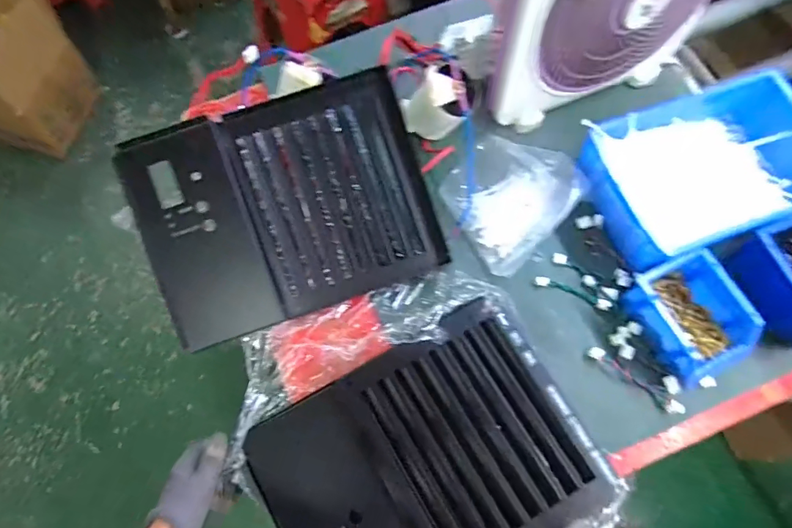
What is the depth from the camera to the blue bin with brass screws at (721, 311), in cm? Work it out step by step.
Opposite edges: (658, 266), (728, 368)
Real size across the line of sight ~ 15.8 cm
Size in pixels = sqrt((728 - 658)**2 + (368 - 266)**2) = 124 px
Focal length ~ 460 px
Distance = focal length * real size / size in pixels = 460 * 15.8 / 124 = 58.6 cm
